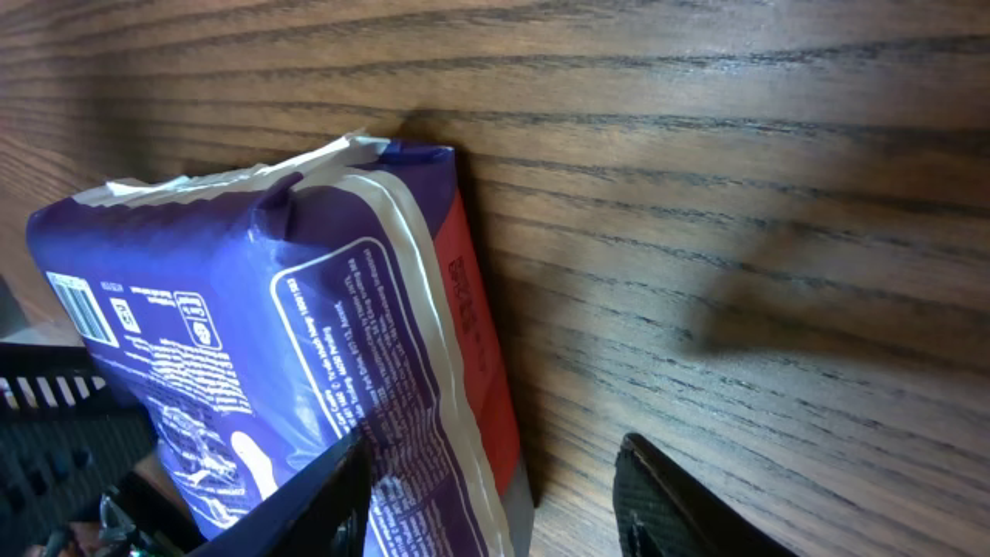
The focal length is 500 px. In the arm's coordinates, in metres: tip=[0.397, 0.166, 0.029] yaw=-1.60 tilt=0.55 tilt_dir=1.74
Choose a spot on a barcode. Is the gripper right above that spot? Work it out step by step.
Barcode: pixel (73, 293)
Spot straight below the gripper: (567, 355)
Error right in the picture ≈ -0.117 m
Error up in the picture ≈ 0.009 m
Picture right, in the arm's axes = (cos(yaw), sin(yaw)) = (cos(-1.60), sin(-1.60)) = (-0.029, -1.000)
Picture up, in the arm's axes = (-sin(yaw), cos(yaw)) = (1.000, -0.029)
Move = error right × picture right + error up × picture up = -0.117 × (-0.029, -1.000) + 0.009 × (1.000, -0.029) = (0.012, 0.117) m
Goal = tip + move = (0.397, 0.166) + (0.012, 0.117) = (0.409, 0.283) m
Distance to move = √(0.012² + 0.117²) = 0.118 m
Lined up (within 0.02 m)? 0.118 ≥ 0.02, so no
